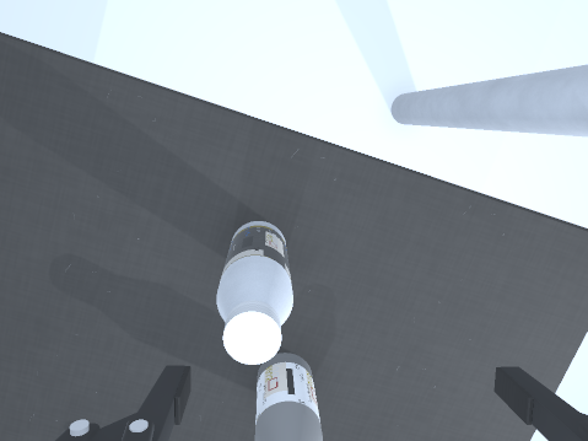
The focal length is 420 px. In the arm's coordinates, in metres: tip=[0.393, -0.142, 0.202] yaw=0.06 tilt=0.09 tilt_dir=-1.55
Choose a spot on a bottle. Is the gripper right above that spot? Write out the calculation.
Bottle: pixel (255, 292)
Where the gripper would land: (298, 222)
Offset right in the picture ≈ -0.032 m
Offset up in the picture ≈ -0.007 m
Picture right, in the arm's axes = (cos(yaw), sin(yaw)) = (cos(0.06), sin(0.06)) = (0.998, 0.060)
Picture up, in the arm's axes = (-sin(yaw), cos(yaw)) = (-0.060, 0.998)
Move = offset right · picture right + offset up · picture up = -0.032 · (0.998, 0.060) + (-0.007) · (-0.060, 0.998) = (-0.032, -0.009) m
Target = tip + move = (0.393, -0.142) + (-0.032, -0.009) = (0.361, -0.151) m
Length of the move = √((-0.032)² + (-0.009)²) = 0.033 m
Lined up (within 0.02 m)? 0.033 ≥ 0.02, so no
